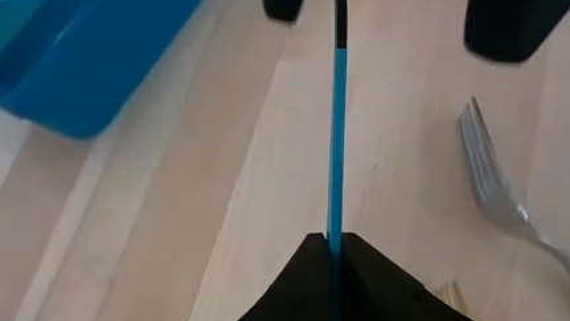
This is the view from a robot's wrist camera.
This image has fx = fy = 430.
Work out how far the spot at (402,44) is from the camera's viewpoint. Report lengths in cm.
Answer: roughly 24.1 centimeters
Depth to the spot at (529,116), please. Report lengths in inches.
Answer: roughly 8.4 inches
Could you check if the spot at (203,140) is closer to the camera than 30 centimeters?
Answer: yes
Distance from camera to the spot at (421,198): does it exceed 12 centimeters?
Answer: yes
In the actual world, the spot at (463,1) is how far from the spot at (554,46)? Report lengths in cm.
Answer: roughly 5.4 centimeters
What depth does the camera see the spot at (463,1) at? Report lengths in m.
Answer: roughly 0.244 meters
